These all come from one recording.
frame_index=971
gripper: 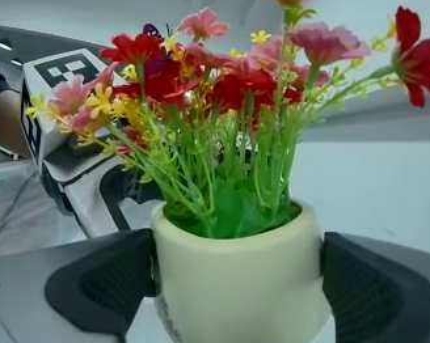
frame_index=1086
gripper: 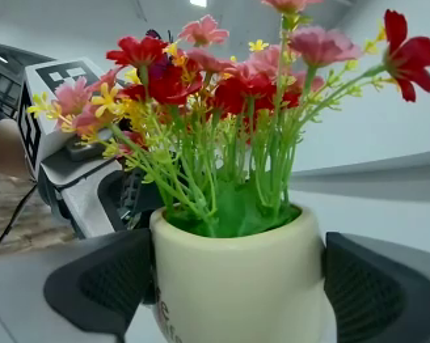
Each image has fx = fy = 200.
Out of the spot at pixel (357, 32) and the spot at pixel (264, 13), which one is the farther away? The spot at pixel (264, 13).
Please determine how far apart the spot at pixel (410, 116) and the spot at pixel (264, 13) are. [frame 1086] 2220mm.
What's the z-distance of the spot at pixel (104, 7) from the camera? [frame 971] 2370mm.
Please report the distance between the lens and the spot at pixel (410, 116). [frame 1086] 572mm.
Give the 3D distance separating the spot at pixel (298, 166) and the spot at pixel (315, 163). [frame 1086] 329mm.
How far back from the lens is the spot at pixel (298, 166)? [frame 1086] 1767mm.
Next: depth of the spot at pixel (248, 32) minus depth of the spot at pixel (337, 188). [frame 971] 1722mm.
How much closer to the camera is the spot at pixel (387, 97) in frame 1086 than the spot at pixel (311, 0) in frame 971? 479mm.
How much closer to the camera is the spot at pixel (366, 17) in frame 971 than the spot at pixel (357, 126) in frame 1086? 370mm.
